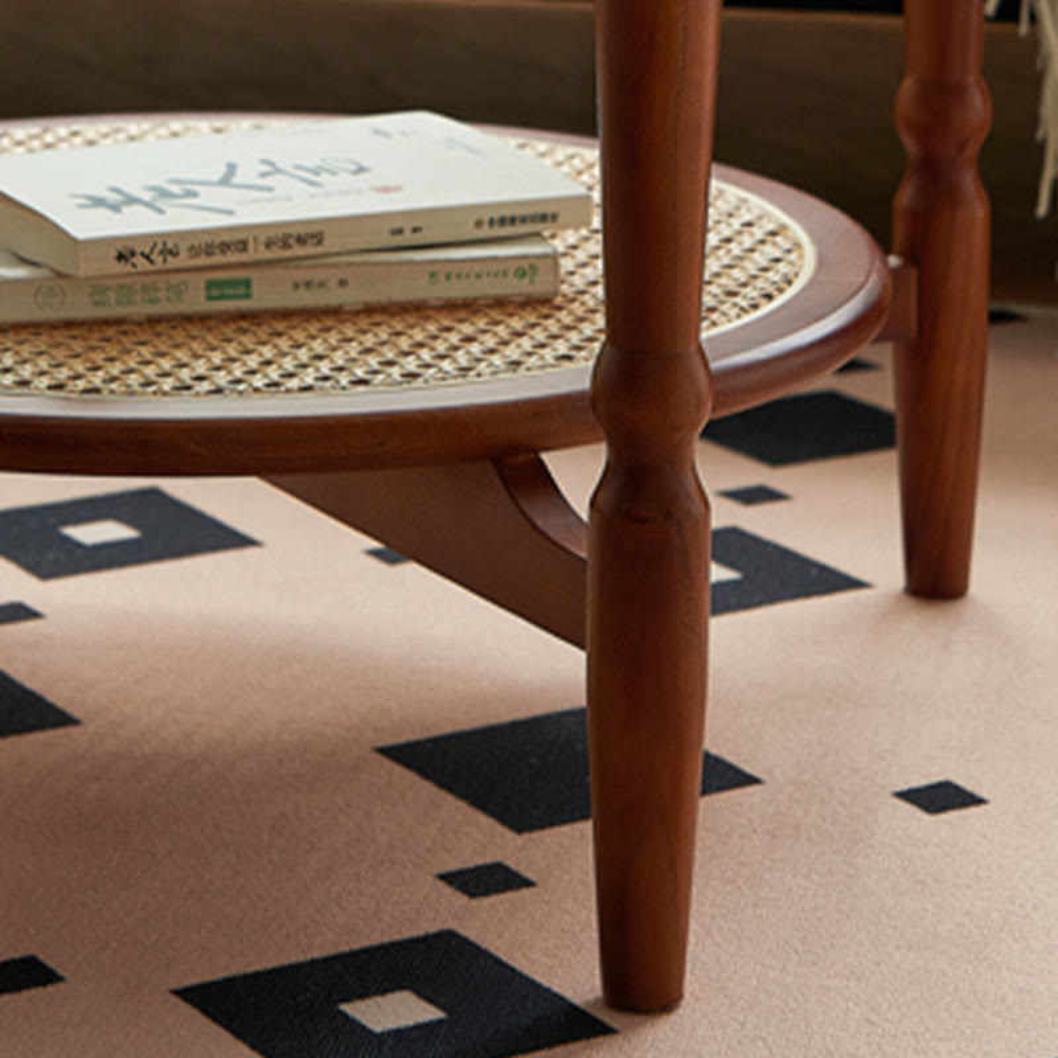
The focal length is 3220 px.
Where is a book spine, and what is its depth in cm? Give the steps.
Pixel: (323, 238)
Opposite edges: (25, 254), (589, 210)
Size in the image = √((589 − 25)² + (254 − 210)²) = 566 px
True size ≈ 21.0 cm
Distance = focal length × true size / size in the image = 3220 × 21.0 / 566 = 119.5 cm
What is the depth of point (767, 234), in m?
1.32
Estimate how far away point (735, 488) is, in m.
1.60
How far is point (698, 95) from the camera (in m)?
1.01
